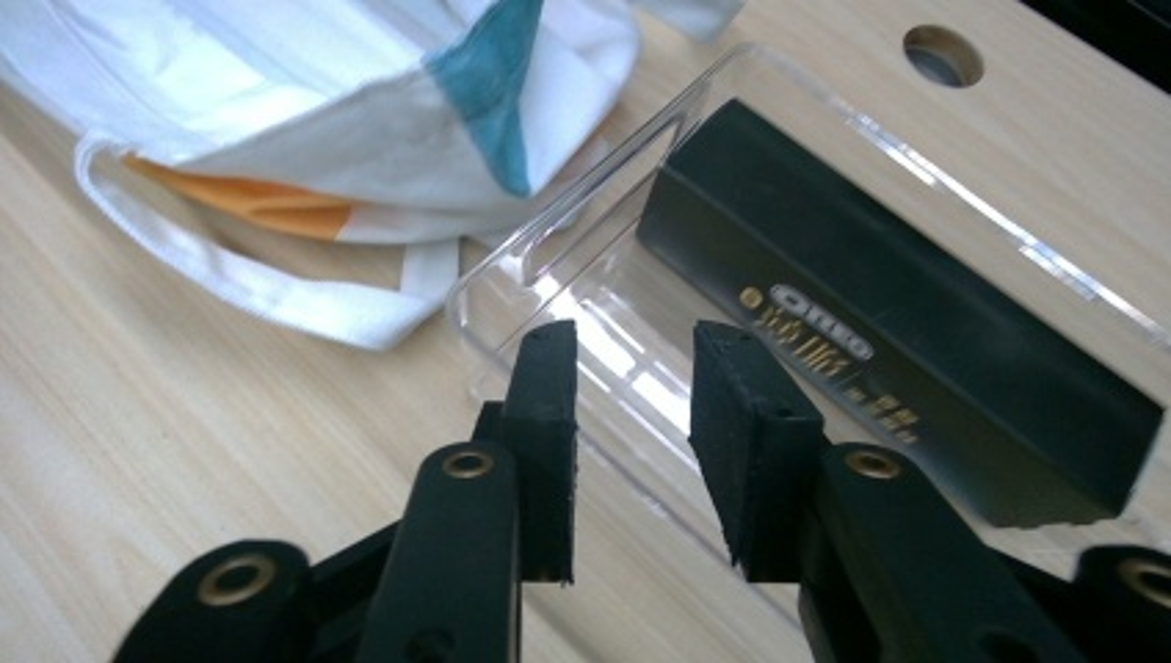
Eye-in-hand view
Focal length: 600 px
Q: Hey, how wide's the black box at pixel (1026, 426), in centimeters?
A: 6.8 cm.
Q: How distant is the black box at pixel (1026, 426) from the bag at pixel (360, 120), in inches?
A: 9.1 in.
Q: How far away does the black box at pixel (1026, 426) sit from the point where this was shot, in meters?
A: 0.193 m.
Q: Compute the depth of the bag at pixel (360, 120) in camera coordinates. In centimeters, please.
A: 17.9 cm.
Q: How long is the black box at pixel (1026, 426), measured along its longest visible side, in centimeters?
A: 18.3 cm.
